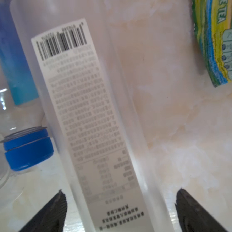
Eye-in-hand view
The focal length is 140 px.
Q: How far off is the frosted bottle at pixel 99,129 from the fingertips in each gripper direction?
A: Left 1.1 cm, up 4.6 cm, forward 0.8 cm.
